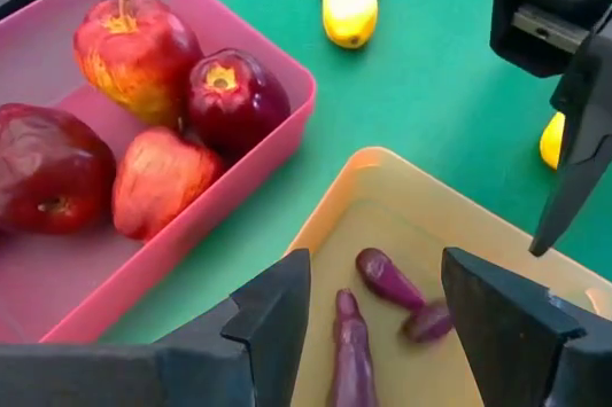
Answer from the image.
Query: Quick sanity check: is the yellow lemon seen at (361,16) closer than 0.2 meters to the end effector tips? True or false?
Result: False
Query: Quick sanity check: is the red fruit seen at (41,171) closer than 0.3 meters to the end effector tips? True or false?
Result: True
Query: Quick sanity check: is the purple eggplant seen at (386,281) closer than 0.3 meters to the end effector tips? True or false?
Result: True
